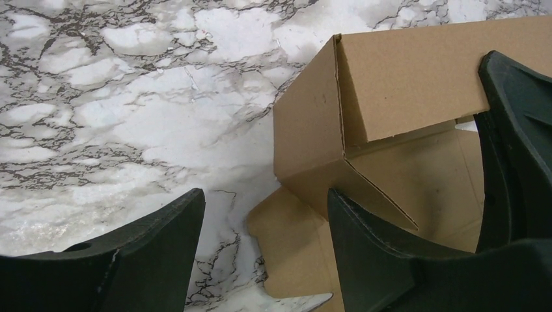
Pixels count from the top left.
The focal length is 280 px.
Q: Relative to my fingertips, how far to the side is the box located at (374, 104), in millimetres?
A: Right 50 millimetres.
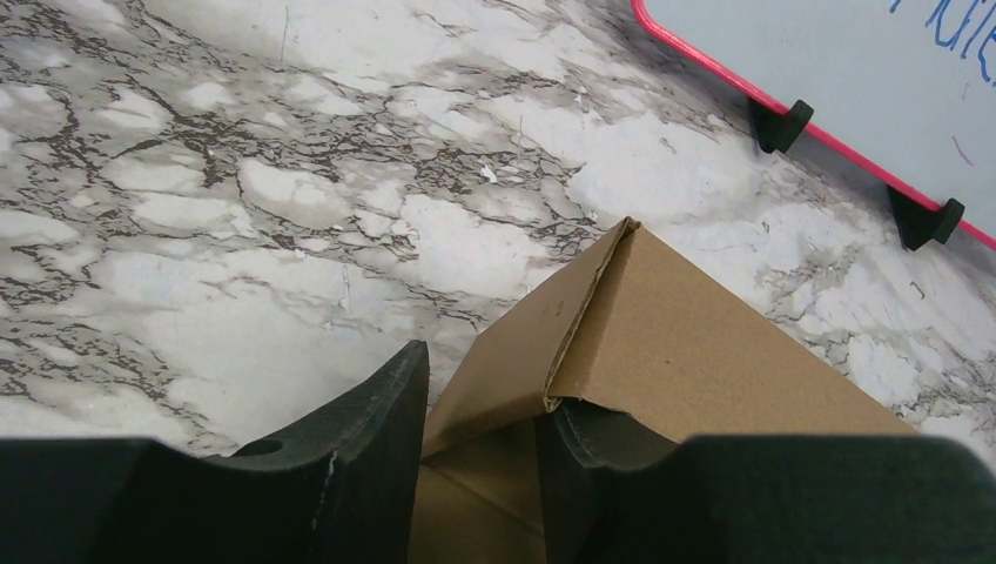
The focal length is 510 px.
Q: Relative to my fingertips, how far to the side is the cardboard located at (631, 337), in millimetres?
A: Right 36 millimetres.
